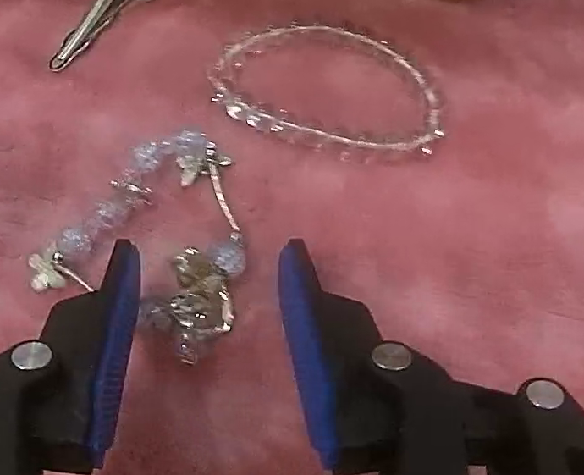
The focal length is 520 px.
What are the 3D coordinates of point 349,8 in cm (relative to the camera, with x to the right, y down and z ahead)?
(2.1, -7.6, 16.3)

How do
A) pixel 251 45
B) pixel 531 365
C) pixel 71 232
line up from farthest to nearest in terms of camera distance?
pixel 251 45 > pixel 71 232 > pixel 531 365

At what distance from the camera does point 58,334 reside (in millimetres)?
85

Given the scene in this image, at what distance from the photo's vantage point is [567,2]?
0.537 ft

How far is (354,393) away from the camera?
0.08 metres

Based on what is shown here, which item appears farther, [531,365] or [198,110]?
[198,110]

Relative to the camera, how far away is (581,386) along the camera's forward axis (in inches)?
4.29

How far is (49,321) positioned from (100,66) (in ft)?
0.34

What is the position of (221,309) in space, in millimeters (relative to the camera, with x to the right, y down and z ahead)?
(-16, 17, 123)

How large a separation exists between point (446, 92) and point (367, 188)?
4.1 cm

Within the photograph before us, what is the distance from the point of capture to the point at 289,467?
0.11 meters

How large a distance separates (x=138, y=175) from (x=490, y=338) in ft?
0.33

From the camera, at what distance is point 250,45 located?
0.516ft

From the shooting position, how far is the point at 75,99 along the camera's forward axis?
0.498 ft

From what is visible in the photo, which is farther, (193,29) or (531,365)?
(193,29)

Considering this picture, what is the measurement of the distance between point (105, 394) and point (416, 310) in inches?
2.87

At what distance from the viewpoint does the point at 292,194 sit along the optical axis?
13.6cm
